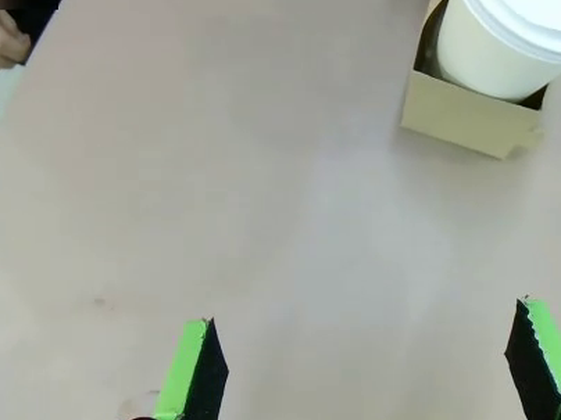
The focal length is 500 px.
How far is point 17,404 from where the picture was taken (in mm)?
372

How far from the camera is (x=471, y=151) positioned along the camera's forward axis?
1.169 feet

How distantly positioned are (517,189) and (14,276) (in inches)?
16.41

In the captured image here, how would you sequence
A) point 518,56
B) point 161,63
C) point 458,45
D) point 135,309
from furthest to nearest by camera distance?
1. point 161,63
2. point 135,309
3. point 458,45
4. point 518,56

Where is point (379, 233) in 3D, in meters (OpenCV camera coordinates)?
(0.071, 0.017, 0.355)

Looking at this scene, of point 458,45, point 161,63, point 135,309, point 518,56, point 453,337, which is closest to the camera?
point 518,56

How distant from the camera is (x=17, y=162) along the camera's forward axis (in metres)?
0.415

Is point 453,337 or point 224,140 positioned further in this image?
point 224,140

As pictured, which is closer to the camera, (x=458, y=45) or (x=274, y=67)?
(x=458, y=45)

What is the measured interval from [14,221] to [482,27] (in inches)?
15.50

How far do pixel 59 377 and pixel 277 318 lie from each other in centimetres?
19.0

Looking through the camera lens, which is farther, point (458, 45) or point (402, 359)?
point (402, 359)

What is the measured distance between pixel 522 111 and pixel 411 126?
0.100 m

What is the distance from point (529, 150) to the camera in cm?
34.9

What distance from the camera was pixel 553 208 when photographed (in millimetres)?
338

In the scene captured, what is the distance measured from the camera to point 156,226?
0.383 metres

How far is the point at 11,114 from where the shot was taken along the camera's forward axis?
0.427 metres

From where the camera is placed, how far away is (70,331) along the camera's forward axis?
377 millimetres

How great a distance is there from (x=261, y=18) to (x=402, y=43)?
120mm

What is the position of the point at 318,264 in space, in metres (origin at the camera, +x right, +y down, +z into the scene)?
(0.027, 0.039, 0.358)

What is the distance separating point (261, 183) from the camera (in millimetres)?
376

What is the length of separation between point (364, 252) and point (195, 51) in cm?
21.8

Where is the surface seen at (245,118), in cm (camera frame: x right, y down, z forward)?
(-2.8, -7.1, 38.9)
